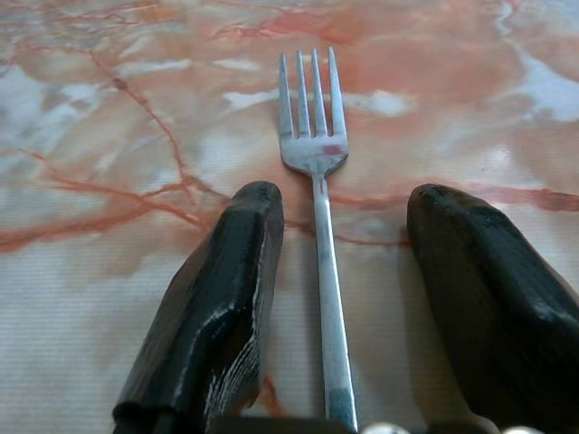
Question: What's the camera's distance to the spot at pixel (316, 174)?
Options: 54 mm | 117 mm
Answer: 117 mm

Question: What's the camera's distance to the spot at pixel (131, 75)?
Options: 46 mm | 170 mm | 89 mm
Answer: 170 mm

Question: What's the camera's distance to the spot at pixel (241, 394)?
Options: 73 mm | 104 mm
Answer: 73 mm

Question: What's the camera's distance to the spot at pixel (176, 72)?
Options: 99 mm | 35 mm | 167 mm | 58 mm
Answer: 167 mm

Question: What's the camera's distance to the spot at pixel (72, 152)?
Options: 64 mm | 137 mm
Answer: 137 mm

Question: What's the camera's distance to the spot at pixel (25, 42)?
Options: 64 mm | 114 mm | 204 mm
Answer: 204 mm

